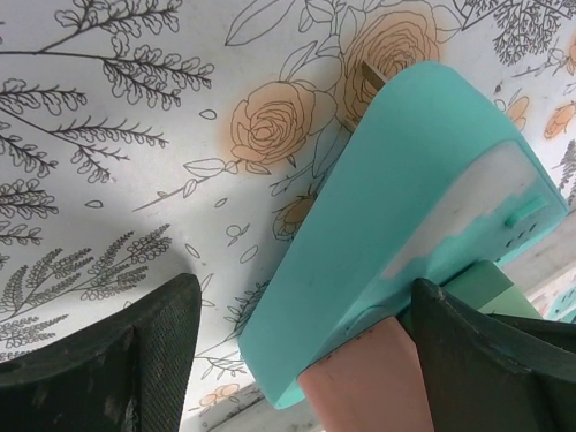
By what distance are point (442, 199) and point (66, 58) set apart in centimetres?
9.0

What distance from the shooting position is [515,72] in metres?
0.171

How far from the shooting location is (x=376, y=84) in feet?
0.455

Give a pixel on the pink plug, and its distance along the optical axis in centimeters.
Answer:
[366,411], 14.5 centimeters

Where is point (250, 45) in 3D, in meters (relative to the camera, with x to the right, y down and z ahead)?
(-0.009, -0.042, 0.114)

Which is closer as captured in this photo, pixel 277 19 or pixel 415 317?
pixel 277 19

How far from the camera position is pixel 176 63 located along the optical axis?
10.7 cm

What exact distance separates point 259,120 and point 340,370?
87 millimetres

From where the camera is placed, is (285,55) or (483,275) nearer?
(285,55)

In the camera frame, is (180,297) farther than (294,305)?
No

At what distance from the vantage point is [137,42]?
100 millimetres

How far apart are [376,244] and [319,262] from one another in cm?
2.2

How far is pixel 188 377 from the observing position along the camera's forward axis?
0.443 ft

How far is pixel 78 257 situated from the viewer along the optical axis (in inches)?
4.96

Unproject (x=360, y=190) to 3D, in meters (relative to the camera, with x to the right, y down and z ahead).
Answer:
(0.019, -0.007, 0.122)

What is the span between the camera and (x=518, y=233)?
15.6cm

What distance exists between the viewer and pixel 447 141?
0.344 feet

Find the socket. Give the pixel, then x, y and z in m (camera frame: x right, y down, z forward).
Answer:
(395, 204), at (0.028, -0.003, 0.115)

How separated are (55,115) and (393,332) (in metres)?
0.119
